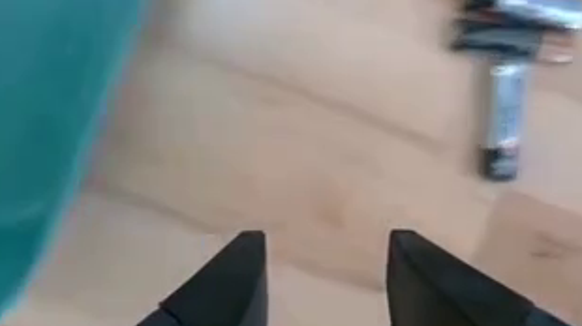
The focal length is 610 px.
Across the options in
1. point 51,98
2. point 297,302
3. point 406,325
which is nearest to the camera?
point 406,325

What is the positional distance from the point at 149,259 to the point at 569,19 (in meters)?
0.205

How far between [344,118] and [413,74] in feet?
0.115

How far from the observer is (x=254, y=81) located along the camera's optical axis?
0.255m

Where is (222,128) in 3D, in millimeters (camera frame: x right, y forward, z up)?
(-30, 258, 15)

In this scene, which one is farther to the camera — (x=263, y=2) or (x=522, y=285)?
(x=522, y=285)

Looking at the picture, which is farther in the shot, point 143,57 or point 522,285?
point 522,285

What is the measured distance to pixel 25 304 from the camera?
26.4 centimetres

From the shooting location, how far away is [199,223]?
0.865 feet

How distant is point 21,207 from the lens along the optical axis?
0.253 m

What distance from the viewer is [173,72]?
0.252m

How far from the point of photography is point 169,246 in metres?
0.264

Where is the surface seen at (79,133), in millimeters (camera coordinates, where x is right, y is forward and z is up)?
(-88, 248, 12)

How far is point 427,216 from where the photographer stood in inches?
10.65

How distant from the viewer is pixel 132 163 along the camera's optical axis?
25.7cm

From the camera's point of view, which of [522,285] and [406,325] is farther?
[522,285]

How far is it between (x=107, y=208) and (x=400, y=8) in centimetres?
15.1

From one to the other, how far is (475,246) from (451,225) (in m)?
0.015

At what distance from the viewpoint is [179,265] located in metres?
0.266

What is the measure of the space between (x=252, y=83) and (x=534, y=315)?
19.4 cm

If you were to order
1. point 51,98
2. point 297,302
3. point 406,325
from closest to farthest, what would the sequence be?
point 406,325
point 51,98
point 297,302

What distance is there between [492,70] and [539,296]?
10.6cm

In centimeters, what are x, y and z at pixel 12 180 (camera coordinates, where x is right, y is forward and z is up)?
(-11.8, 25.1, -0.8)
